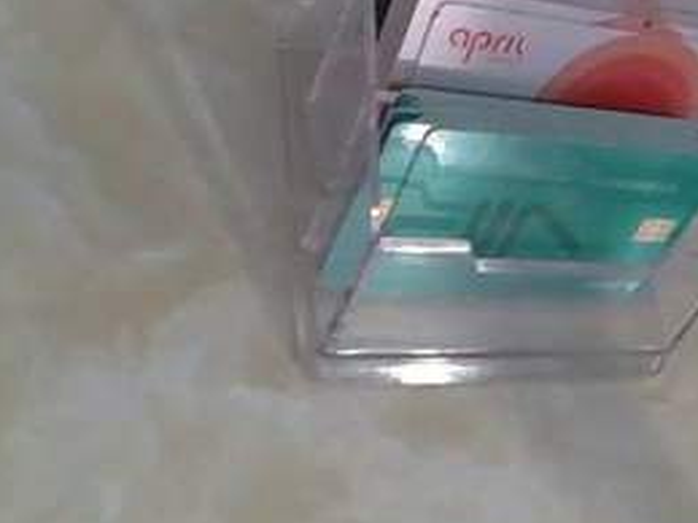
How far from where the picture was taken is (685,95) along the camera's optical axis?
261 mm

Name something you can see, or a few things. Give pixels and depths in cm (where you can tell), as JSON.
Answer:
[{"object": "clear box", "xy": [322, 93]}, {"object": "credit cards", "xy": [556, 49], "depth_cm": 24.2}]

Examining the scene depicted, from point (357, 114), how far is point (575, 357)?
3.73 inches

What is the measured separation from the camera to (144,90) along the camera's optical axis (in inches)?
10.70

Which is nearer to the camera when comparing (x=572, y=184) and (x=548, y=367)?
(x=572, y=184)

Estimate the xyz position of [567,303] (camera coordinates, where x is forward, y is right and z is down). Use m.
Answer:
(0.286, 0.059, 0.011)

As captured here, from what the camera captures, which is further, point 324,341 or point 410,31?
point 324,341

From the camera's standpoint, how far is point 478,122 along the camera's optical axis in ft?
0.76

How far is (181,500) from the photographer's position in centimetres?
24.1

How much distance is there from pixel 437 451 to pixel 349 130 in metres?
0.08

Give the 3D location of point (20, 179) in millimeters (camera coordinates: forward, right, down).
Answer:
(253, -75, -20)

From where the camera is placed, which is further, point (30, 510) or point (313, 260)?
point (313, 260)

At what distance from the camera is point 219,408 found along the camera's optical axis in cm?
25.1

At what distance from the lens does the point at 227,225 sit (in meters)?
0.27

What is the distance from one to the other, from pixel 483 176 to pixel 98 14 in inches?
4.33

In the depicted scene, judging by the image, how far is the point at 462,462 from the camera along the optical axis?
26.6 cm

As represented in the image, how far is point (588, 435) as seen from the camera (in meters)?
0.28

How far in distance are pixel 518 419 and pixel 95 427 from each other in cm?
10.4
